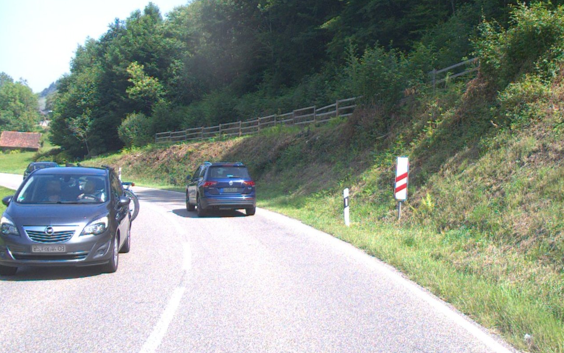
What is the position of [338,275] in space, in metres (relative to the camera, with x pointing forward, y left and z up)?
(10.66, -0.84, -1.41)

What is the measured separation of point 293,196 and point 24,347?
2211cm

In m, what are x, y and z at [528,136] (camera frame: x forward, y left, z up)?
(13.37, -4.69, 0.73)

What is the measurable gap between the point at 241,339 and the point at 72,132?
75.4 metres

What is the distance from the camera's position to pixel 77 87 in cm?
7729

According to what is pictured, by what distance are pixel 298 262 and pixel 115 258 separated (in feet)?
9.73

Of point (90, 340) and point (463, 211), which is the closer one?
point (90, 340)

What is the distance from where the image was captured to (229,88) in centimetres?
5873

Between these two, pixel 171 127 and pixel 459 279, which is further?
pixel 171 127

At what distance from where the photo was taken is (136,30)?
73908 millimetres

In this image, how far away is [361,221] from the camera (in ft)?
59.7

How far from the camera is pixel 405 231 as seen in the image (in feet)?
47.5

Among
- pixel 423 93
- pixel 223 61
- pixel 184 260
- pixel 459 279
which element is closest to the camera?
pixel 459 279

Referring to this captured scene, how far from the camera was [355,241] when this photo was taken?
49.1 ft

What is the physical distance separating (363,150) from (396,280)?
1700 centimetres

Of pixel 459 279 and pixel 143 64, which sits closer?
pixel 459 279

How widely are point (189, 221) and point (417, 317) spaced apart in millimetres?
14499

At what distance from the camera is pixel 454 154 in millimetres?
17726

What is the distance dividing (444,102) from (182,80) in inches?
1961

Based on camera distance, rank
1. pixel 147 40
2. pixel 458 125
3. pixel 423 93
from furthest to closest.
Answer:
pixel 147 40 → pixel 423 93 → pixel 458 125

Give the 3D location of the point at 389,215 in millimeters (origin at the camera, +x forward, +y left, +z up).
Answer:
(17746, -2677, -916)

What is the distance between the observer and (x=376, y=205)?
19.8 meters

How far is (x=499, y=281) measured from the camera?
8.36 m
